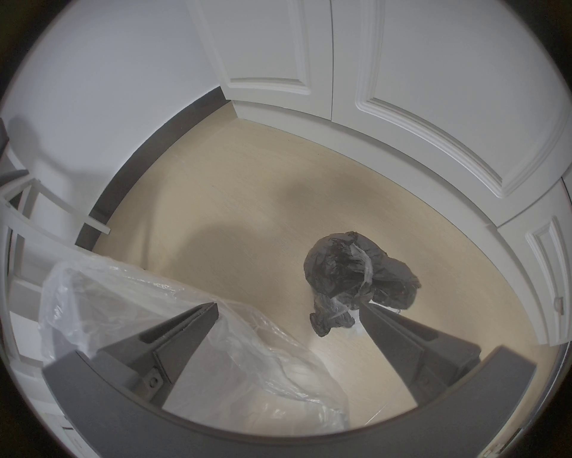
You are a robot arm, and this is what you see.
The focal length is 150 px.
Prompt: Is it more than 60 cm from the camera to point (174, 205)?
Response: No.

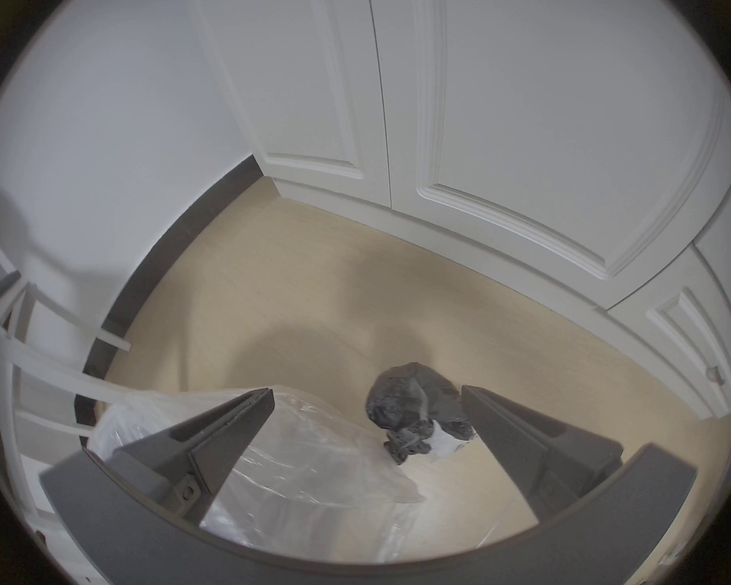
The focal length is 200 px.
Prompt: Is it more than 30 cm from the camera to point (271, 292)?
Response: Yes.

